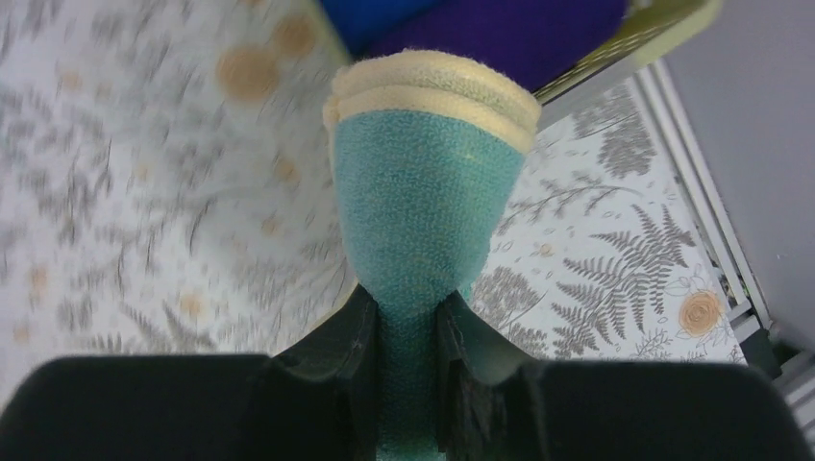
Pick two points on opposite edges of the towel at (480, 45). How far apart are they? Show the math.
Physical span ≈ 14.1 cm
Edge pixels: (371, 45), (599, 45)
Span in pixels = 599 - 371 = 228 px
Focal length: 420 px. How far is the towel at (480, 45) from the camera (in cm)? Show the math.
Depth = focal length × physical span / span in pixels = 420 × 14.1 / 228 = 26.0 cm
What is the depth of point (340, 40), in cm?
22.8
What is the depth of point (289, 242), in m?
0.298
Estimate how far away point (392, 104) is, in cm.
10.6
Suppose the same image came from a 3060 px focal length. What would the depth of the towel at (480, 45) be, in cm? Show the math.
Depth = focal length × physical span / span in pixels = 3060 × 14.1 / 228 = 189.2 cm
